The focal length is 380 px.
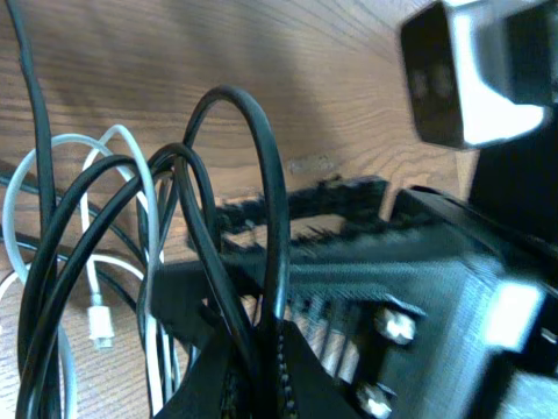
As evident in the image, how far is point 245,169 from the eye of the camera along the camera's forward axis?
336mm

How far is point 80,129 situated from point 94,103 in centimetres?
2.1

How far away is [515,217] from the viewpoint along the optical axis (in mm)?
115

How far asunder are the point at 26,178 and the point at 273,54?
0.258 meters

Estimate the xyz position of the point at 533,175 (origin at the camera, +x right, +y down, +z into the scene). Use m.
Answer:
(0.072, -0.010, 0.111)

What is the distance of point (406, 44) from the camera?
120 millimetres

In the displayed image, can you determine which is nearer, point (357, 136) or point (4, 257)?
point (4, 257)

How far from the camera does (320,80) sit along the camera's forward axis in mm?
435

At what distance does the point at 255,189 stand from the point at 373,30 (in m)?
0.351

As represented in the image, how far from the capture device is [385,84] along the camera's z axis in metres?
0.563

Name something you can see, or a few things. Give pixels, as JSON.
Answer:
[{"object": "black cable", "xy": [272, 176]}, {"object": "white cable", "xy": [84, 210]}]

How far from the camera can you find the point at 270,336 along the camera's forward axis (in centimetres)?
8.2

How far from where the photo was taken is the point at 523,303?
81mm

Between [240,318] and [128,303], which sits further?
[128,303]

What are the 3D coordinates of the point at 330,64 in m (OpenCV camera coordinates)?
(0.061, -0.172, 0.452)

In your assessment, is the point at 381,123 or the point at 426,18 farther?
the point at 381,123

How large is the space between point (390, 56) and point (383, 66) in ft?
0.114

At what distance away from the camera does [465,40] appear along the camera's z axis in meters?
0.096
